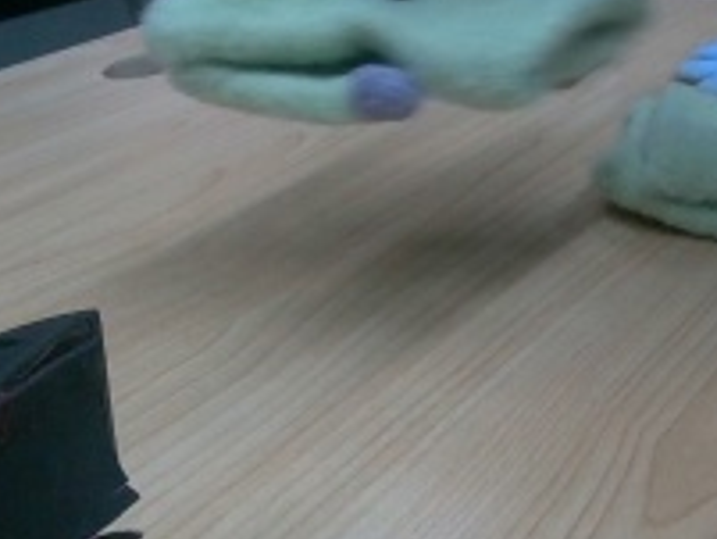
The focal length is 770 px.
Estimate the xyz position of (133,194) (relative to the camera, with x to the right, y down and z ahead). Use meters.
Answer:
(-0.088, -0.029, 0.315)

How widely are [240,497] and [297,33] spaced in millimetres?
103

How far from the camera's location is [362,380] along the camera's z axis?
200mm

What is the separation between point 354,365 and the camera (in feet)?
0.68

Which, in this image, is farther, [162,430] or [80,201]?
[80,201]

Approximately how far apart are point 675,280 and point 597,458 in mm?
77

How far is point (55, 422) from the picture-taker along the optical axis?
7.8 cm

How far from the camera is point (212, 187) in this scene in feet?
1.02

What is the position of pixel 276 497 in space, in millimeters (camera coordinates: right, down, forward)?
(-18, 51, 169)

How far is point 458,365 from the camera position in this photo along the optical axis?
0.20 m

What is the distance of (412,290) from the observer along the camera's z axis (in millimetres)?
233

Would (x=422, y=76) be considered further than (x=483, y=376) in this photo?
No

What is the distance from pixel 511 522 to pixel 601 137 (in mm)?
195

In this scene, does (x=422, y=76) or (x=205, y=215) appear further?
(x=205, y=215)

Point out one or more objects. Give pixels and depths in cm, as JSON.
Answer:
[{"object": "green mitten", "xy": [408, 26], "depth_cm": 16.6}]

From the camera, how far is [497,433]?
17.7 cm

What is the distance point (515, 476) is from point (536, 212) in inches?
4.76

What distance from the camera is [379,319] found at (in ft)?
0.73
